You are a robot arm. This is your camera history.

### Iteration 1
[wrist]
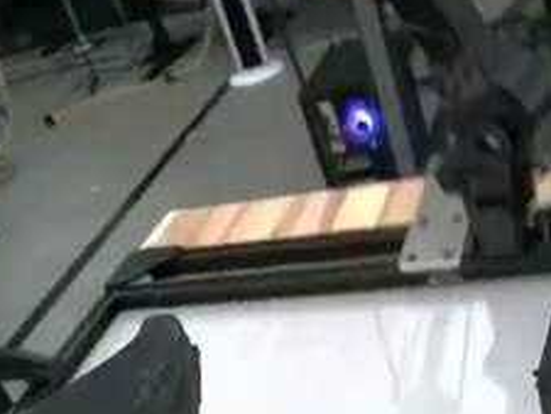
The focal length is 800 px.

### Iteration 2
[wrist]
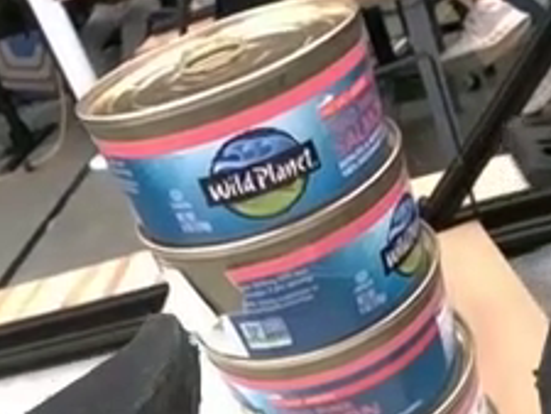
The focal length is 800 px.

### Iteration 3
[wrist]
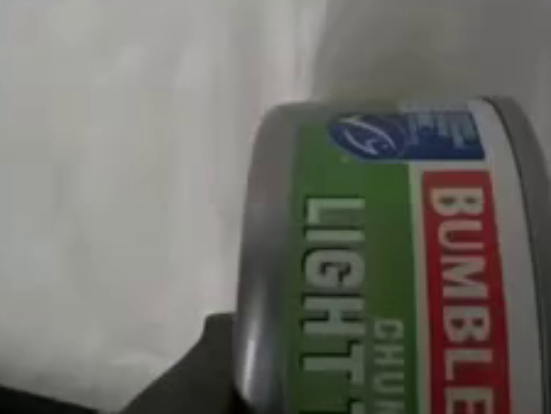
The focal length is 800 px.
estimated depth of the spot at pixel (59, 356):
0.2 meters
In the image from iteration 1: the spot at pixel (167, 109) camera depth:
4.3 meters
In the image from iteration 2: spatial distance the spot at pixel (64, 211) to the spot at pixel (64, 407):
3.8 meters
